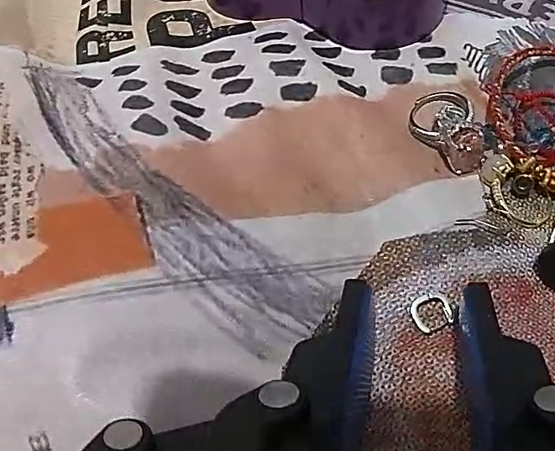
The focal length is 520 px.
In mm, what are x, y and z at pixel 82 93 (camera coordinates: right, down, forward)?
(-65, -39, 155)

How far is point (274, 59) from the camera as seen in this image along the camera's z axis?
6.70 inches

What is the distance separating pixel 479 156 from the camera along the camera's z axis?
14.6 centimetres

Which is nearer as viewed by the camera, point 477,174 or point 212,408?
point 212,408

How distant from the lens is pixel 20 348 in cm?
9.7

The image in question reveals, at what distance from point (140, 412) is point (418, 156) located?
0.10 meters

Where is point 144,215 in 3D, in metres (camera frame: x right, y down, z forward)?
(-0.031, -0.002, 0.116)

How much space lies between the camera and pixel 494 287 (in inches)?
4.82

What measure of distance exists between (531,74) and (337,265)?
10.5 cm

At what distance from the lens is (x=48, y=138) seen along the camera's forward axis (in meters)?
0.14

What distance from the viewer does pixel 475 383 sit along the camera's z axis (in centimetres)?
8.5

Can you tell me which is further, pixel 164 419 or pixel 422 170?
pixel 422 170

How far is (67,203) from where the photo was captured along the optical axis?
4.63 inches

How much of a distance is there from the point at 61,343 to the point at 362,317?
63mm

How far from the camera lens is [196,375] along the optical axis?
0.10 meters

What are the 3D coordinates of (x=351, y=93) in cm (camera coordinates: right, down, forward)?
(2.3, -4.2, 16.2)

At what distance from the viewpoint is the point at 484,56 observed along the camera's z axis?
0.546 feet

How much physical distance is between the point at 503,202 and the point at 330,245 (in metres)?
0.05

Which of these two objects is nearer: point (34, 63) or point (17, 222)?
point (17, 222)

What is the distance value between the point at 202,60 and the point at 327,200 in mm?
73

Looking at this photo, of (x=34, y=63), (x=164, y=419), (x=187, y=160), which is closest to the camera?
(x=164, y=419)

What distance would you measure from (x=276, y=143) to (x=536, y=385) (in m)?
0.10

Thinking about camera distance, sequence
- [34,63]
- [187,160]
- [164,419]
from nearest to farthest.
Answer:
[164,419] < [187,160] < [34,63]
